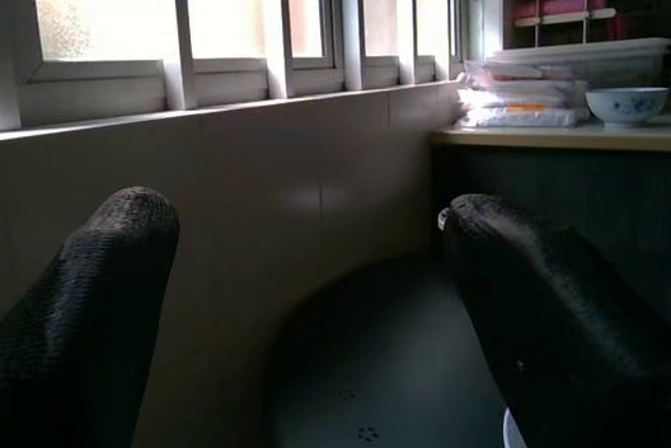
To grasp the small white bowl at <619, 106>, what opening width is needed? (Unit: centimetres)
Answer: 6.0 centimetres
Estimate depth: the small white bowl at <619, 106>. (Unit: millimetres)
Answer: 772 millimetres
